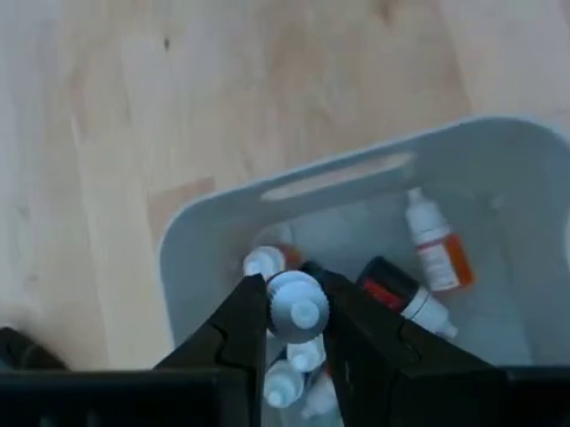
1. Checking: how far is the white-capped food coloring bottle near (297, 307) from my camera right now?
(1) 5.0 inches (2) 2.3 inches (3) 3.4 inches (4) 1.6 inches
(3)
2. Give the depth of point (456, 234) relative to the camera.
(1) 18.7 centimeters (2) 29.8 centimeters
(1)
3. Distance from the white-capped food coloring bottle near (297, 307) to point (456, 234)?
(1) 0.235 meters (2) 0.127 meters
(2)
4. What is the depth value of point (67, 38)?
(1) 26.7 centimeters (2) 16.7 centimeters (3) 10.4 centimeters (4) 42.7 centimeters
(1)
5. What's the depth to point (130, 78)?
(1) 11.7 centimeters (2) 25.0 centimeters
(2)
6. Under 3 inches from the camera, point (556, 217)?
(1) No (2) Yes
(1)
